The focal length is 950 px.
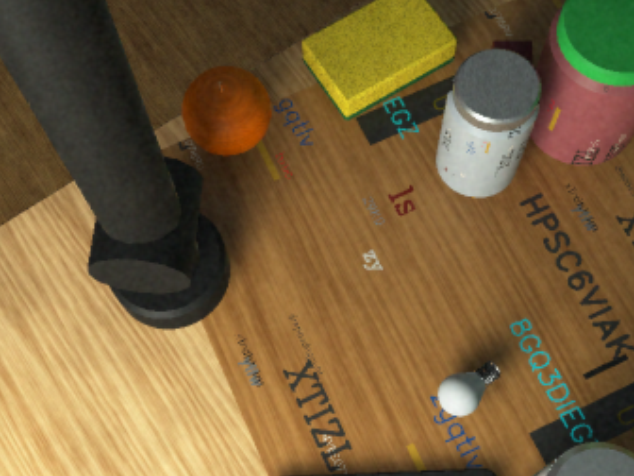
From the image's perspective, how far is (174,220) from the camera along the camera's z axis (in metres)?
0.577

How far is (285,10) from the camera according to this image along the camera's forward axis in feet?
5.617

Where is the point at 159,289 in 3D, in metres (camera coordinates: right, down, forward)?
(-0.103, 0.034, 0.619)

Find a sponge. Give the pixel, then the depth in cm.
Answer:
(378, 50), 73.0 cm

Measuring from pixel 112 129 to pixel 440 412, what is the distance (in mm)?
328

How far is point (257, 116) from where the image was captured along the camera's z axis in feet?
2.271

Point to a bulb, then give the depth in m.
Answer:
(467, 390), 0.633 m

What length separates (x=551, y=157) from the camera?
72.5 cm

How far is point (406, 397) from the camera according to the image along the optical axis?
0.661 m

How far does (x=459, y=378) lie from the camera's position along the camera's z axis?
638 mm

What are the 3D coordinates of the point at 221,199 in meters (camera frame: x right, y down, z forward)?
(-0.073, -0.030, 0.721)

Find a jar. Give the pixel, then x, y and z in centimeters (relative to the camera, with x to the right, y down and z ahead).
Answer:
[604,67], at (18.3, -10.9, 60.4)

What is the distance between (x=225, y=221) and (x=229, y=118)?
81 millimetres

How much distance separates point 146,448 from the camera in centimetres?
65.4

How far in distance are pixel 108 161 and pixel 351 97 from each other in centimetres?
28.7

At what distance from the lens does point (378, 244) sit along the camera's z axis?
2.308ft
